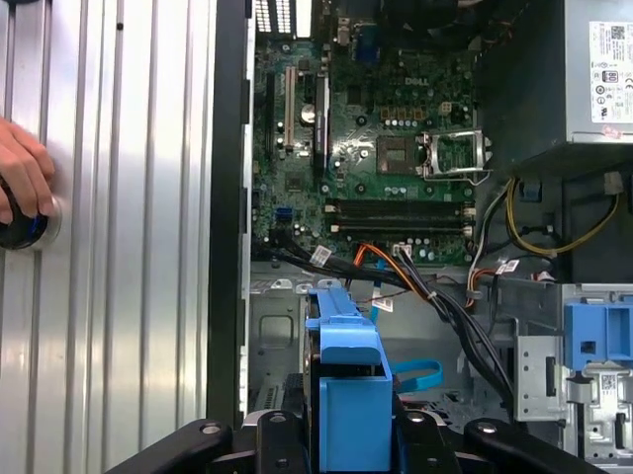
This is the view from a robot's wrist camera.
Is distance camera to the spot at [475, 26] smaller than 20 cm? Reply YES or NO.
NO

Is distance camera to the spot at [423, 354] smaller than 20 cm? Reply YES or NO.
NO

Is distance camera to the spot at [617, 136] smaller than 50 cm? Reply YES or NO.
YES

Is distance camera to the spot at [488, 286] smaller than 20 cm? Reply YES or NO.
NO

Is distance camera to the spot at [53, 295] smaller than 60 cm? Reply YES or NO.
YES

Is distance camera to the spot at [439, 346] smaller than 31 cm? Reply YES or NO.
NO

